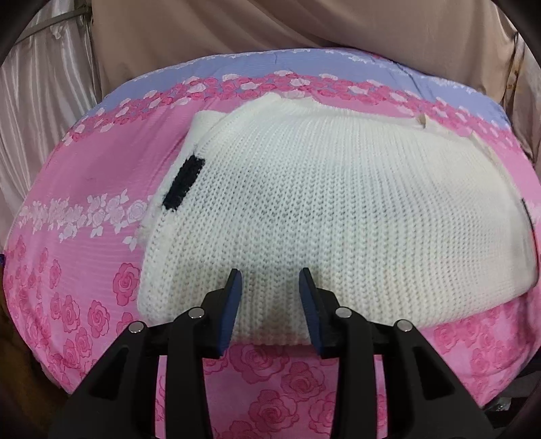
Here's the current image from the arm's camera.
Question: How far is the cream knit sweater at pixel 321,216 from where the picture was taken in centimeters? Leave out the unit.
Answer: 13.3

